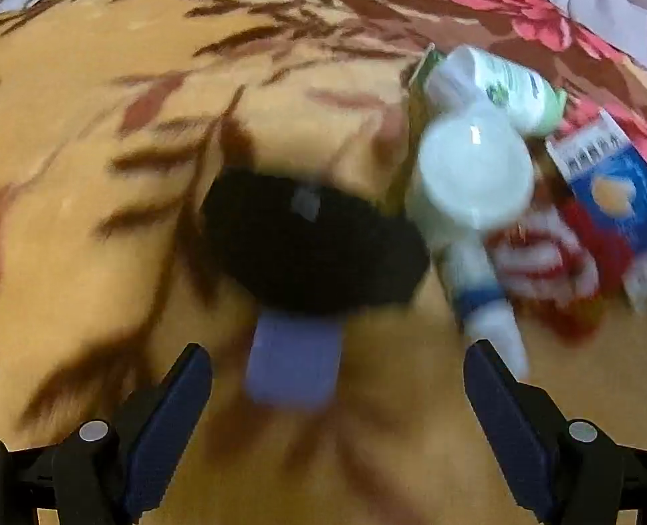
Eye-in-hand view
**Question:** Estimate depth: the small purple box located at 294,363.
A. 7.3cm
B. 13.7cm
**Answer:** B

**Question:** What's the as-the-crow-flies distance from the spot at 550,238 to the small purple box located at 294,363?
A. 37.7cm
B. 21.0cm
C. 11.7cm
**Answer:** C

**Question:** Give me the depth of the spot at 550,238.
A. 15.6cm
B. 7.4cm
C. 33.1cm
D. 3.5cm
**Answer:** A

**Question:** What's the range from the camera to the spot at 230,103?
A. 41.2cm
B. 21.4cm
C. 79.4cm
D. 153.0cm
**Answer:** B

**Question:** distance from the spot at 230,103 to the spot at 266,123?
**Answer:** 2.7cm

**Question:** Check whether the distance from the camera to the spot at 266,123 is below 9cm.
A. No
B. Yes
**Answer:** A

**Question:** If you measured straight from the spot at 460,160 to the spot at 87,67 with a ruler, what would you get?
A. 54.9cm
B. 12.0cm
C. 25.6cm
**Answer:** C

